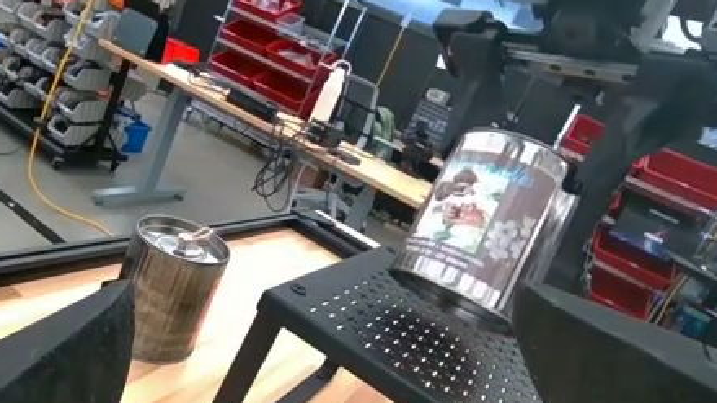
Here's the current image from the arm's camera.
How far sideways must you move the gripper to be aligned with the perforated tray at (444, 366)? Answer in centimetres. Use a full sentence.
The left/right displacement of the perforated tray relative to the tool tip is 6.9 centimeters to the right.
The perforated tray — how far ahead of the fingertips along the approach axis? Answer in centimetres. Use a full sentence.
The axial distance from the jaws to the perforated tray is 12.3 centimeters.
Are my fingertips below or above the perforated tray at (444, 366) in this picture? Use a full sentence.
In the picture, the fingertips are above the perforated tray at (444, 366).
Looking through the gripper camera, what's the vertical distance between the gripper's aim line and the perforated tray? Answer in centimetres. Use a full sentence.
In the wrist view, the vertical jog that puts the tool tip in line with the perforated tray is 10.2 centimeters down.
